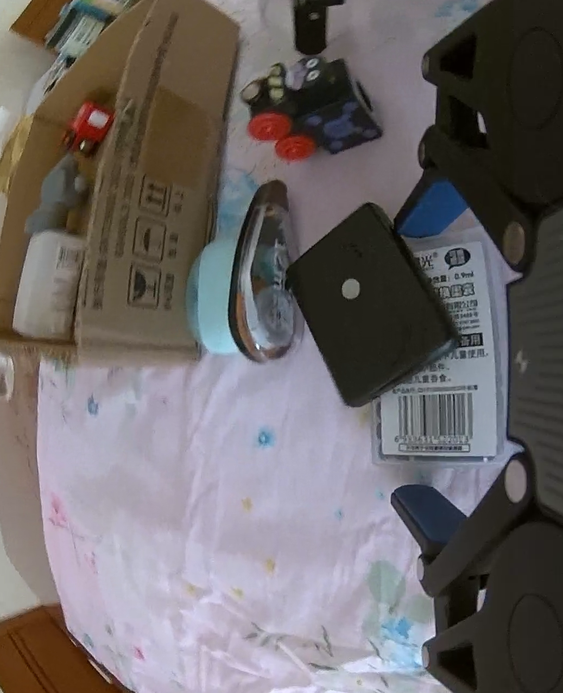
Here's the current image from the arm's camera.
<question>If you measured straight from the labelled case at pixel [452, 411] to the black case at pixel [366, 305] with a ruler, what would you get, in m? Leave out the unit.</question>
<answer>0.052</answer>
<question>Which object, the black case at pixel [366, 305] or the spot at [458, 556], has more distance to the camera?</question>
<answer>black case at pixel [366, 305]</answer>
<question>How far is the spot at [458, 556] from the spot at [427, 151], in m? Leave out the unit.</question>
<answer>0.096</answer>
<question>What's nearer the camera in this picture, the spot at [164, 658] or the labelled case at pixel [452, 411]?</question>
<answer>labelled case at pixel [452, 411]</answer>
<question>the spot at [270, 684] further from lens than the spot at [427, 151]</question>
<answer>yes</answer>
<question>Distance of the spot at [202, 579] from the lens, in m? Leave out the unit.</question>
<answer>0.210</answer>
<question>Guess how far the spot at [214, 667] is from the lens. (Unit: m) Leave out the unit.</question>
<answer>0.201</answer>
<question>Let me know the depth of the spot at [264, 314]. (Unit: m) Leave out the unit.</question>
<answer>0.164</answer>
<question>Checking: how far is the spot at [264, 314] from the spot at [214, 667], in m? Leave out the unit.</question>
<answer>0.229</answer>
